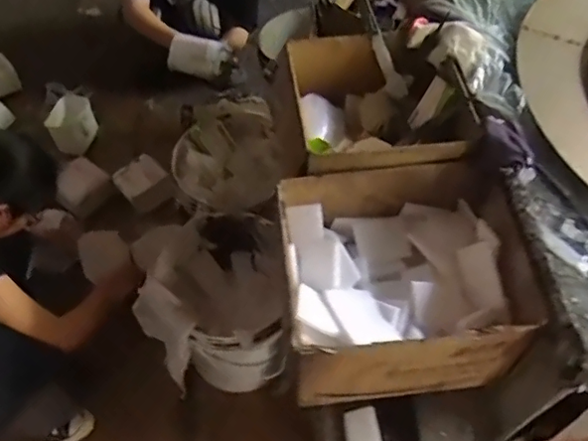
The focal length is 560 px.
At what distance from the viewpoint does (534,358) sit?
78.4 centimetres

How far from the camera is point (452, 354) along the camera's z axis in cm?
80.0

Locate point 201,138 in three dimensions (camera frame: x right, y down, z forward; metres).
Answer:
(-0.238, -0.210, 1.428)

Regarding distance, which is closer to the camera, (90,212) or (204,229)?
(204,229)

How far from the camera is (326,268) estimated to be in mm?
963

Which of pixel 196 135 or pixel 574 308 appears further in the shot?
pixel 196 135

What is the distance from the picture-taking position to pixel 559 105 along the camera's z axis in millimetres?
947

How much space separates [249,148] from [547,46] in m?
0.725

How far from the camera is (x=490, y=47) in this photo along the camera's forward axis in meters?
1.046

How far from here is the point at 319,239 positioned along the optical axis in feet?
3.166

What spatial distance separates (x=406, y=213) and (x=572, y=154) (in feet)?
0.954

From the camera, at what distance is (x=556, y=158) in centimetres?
89.7

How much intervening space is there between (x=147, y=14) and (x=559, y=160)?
123.2 centimetres

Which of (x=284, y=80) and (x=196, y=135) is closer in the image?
(x=284, y=80)

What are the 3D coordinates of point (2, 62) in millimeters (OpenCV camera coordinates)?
(-1018, -553, 1947)

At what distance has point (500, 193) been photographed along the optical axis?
88.0 centimetres

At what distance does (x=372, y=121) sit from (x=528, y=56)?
0.350 meters

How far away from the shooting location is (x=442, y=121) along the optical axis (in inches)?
41.09

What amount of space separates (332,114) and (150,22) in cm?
79.0

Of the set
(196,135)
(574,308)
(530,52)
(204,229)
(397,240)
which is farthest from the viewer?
(196,135)

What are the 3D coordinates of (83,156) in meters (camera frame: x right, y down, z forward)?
(-0.666, -0.203, 1.768)

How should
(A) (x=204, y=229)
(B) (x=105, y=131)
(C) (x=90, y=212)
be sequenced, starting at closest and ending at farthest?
(A) (x=204, y=229), (C) (x=90, y=212), (B) (x=105, y=131)

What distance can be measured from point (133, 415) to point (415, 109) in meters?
1.005
